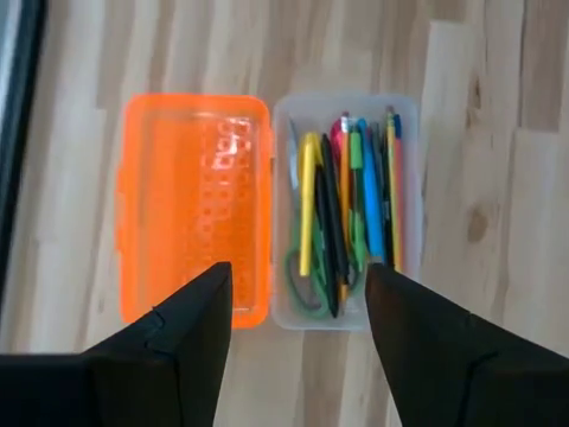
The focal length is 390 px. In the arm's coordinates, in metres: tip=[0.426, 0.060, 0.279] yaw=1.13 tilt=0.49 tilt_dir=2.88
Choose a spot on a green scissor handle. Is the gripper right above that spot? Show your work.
Green scissor handle: pixel (296, 266)
Going straight down, the gripper lands at: (309, 274)
Error right in the picture ≈ -0.011 m
Error up in the picture ≈ 0.008 m
Picture right, in the arm's axes = (cos(yaw), sin(yaw)) = (cos(1.13), sin(1.13)) = (0.427, 0.904)
Picture up, in the arm's axes = (-sin(yaw), cos(yaw)) = (-0.904, 0.427)
Move = error right × picture right + error up × picture up = -0.011 × (0.427, 0.904) + 0.008 × (-0.904, 0.427) = (-0.012, -0.007) m
Goal = tip + move = (0.426, 0.060) + (-0.012, -0.007) = (0.414, 0.053) m
Distance to move = √((-0.012)² + (-0.007)²) = 0.014 m
Lined up (within 0.02 m)? 0.014 < 0.02, so yes
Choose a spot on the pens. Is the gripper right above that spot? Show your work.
Pens: pixel (369, 197)
Going straight down, the gripper lands at: (309, 274)
Error right in the picture ≈ 0.057 m
Error up in the picture ≈ 0.071 m
Picture right, in the arm's axes = (cos(yaw), sin(yaw)) = (cos(1.13), sin(1.13)) = (0.427, 0.904)
Picture up, in the arm's axes = (-sin(yaw), cos(yaw)) = (-0.904, 0.427)
Move = error right × picture right + error up × picture up = 0.057 × (0.427, 0.904) + 0.071 × (-0.904, 0.427) = (-0.040, 0.082) m
Goal = tip + move = (0.426, 0.060) + (-0.040, 0.082) = (0.386, 0.142) m
Distance to move = √((-0.040)² + 0.082²) = 0.091 m
Lined up (within 0.02 m)? 0.091 ≥ 0.02, so no
